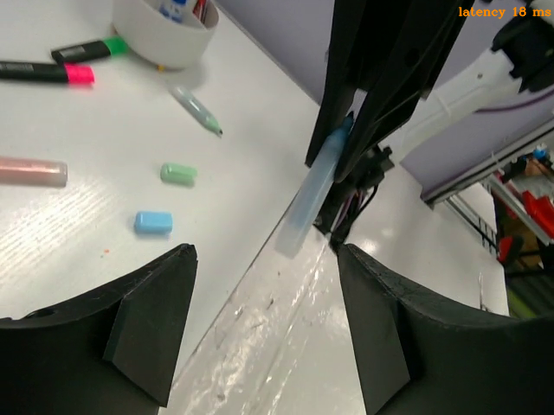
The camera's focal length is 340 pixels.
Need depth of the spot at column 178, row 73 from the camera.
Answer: Roughly 56.5 cm from the viewpoint.
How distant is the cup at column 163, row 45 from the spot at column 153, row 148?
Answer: Roughly 16.3 cm in a straight line.
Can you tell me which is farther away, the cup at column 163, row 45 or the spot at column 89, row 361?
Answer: I think the cup at column 163, row 45.
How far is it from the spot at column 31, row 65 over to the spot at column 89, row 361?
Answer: Somewhere around 47.0 cm.
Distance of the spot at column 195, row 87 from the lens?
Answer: I'd estimate 57.3 cm.
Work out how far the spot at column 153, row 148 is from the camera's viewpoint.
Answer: 46.2 cm from the camera.
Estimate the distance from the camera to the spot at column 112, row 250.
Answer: About 36.6 cm from the camera.
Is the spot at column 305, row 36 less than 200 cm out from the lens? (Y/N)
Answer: Y
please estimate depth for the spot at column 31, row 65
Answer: I'd estimate 40.1 cm.
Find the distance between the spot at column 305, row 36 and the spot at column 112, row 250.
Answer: It's about 64.6 cm.
